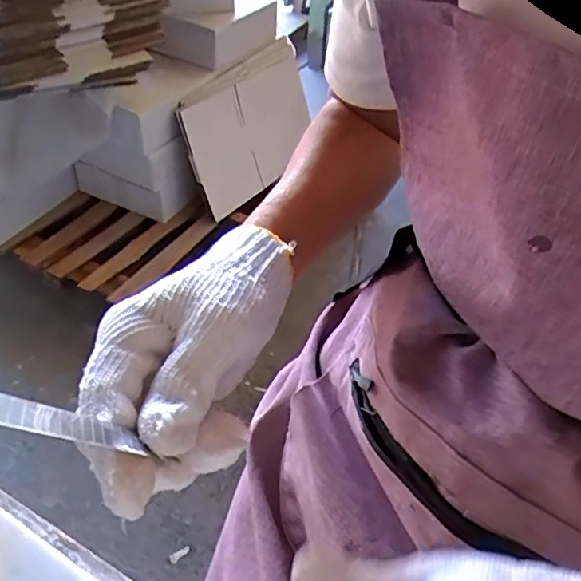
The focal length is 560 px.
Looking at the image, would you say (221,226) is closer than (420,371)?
No

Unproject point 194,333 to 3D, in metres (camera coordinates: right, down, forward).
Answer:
(-0.041, 0.018, 0.242)

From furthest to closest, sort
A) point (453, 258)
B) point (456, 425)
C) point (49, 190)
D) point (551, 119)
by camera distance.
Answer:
point (49, 190), point (456, 425), point (453, 258), point (551, 119)

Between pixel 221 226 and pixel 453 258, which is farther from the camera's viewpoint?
pixel 221 226

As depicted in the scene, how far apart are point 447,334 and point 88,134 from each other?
44.64 inches

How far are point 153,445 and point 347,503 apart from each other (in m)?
0.17

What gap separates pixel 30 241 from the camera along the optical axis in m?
1.39

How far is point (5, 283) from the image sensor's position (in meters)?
1.44

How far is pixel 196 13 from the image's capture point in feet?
4.25

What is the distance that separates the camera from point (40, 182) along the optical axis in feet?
4.13

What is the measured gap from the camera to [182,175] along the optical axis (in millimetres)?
1454

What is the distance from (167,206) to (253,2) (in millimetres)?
1292

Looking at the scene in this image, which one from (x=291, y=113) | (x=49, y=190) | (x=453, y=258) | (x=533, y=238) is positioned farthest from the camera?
(x=291, y=113)

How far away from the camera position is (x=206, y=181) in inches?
56.02

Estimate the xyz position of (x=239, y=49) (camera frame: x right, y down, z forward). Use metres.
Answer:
(-0.130, -0.621, 1.446)

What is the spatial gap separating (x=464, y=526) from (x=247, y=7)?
8.006 ft

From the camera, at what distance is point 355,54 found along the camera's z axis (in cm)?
31.2

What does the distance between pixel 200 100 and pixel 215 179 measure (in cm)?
19.7

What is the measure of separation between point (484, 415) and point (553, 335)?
0.289 ft

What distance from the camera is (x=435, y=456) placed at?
0.972 feet

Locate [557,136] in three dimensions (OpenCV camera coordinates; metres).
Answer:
(0.082, -0.047, 0.173)

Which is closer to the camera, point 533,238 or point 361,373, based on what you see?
point 533,238

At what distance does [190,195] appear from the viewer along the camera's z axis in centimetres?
151.9
